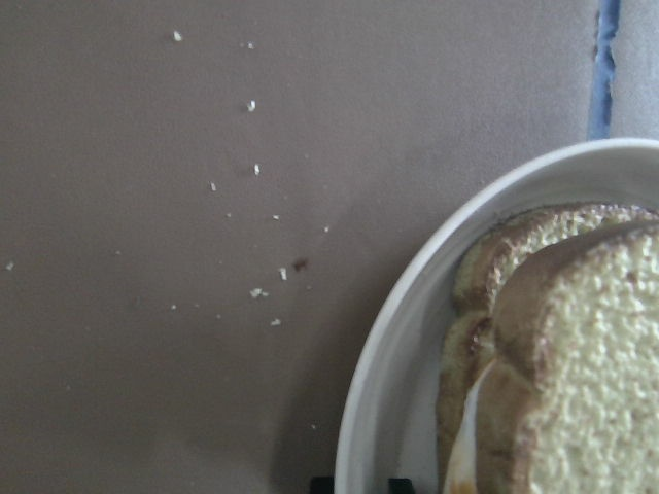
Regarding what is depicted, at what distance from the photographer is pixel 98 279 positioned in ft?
0.442

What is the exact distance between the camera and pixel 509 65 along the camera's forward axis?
0.164 metres

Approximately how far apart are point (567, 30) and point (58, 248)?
0.181 meters

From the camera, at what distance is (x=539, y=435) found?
10.8cm

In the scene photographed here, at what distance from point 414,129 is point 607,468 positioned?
0.108 meters

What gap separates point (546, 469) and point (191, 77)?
0.136 m

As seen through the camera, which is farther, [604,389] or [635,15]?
[635,15]

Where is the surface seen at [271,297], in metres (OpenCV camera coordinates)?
(-0.018, 0.015, 0.147)

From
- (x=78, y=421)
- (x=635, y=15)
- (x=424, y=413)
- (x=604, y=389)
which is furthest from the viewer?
(x=635, y=15)

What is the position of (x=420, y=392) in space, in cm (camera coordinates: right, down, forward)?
(2.9, 4.6, 15.5)

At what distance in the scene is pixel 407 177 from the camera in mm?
157

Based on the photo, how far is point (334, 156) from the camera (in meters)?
0.150

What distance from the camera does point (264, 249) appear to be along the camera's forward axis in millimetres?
146

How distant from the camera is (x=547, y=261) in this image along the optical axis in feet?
0.403

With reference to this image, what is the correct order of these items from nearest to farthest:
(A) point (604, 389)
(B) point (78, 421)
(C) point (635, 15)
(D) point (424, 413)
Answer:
1. (A) point (604, 389)
2. (B) point (78, 421)
3. (D) point (424, 413)
4. (C) point (635, 15)

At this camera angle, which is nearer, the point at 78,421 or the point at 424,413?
the point at 78,421

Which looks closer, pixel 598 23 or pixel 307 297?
pixel 307 297

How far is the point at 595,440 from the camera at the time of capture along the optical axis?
0.110 meters

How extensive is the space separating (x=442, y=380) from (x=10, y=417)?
0.124 m

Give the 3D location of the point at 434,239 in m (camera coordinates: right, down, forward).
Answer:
(0.034, -0.003, 0.156)

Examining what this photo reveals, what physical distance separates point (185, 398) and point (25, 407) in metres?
0.043

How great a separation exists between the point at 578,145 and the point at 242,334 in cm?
11.9

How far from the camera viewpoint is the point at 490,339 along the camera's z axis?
5.15 inches
